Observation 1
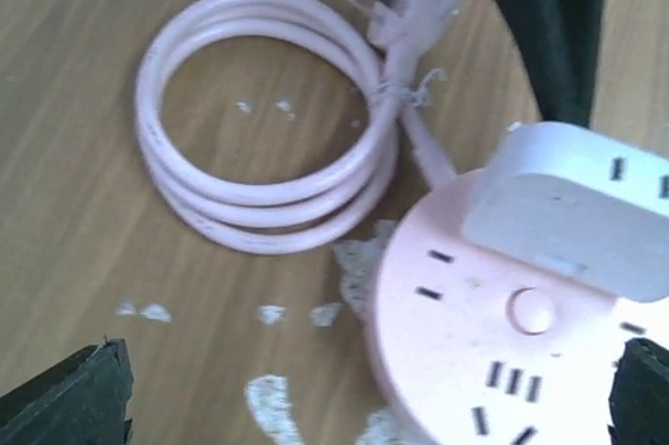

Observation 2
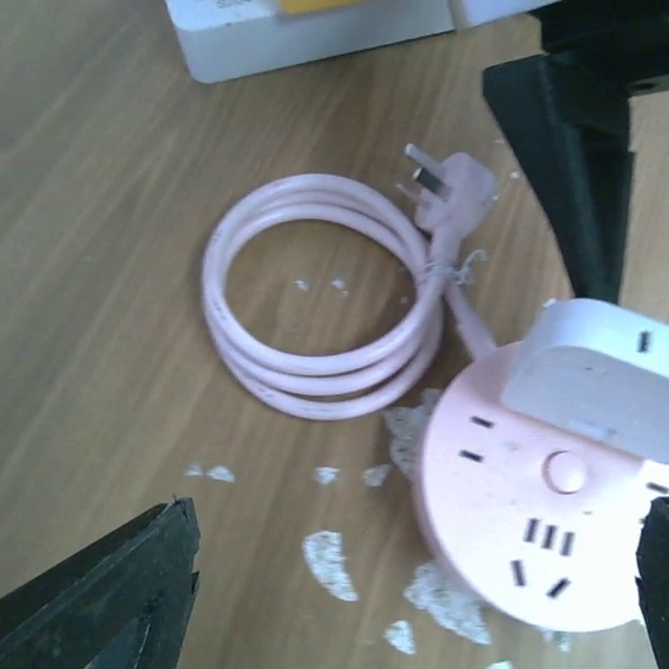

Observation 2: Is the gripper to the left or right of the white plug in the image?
Left
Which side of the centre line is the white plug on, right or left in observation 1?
Right
